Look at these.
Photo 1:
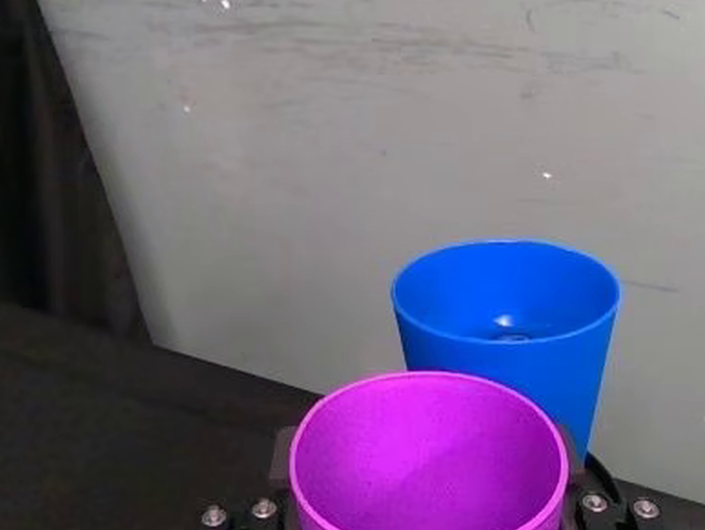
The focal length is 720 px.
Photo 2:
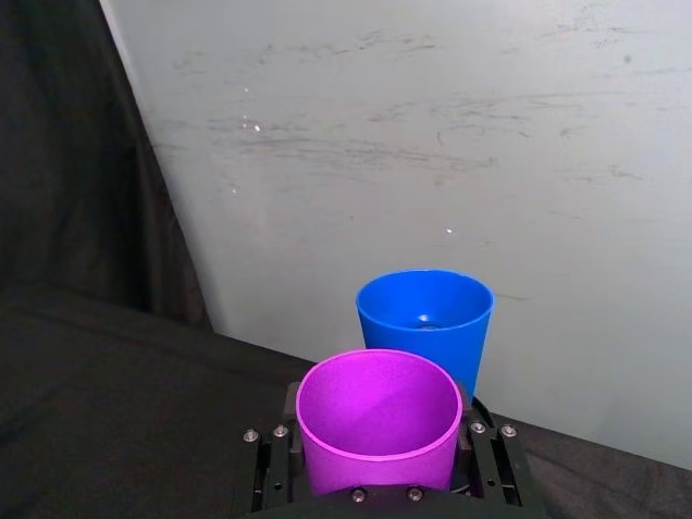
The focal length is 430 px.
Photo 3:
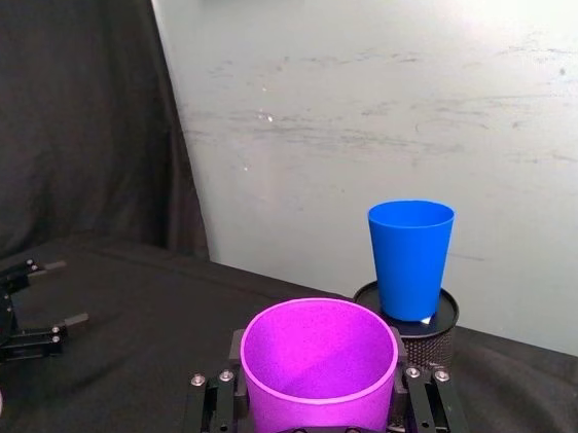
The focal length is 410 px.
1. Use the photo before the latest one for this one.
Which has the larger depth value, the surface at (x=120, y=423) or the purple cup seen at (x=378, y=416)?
surface at (x=120, y=423)
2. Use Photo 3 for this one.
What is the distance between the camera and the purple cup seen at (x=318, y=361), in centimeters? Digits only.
16.4
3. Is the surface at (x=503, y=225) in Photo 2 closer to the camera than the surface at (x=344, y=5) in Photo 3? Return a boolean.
true
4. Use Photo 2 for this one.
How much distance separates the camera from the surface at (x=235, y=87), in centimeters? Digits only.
68.3
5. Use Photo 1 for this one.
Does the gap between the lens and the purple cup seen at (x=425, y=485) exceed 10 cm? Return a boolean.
true
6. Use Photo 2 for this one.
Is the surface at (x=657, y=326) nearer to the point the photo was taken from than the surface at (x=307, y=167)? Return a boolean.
true
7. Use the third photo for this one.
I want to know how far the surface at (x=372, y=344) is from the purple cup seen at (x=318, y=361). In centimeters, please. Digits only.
2.5
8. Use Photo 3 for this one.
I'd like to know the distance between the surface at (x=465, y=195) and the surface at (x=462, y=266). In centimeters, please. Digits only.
13.1
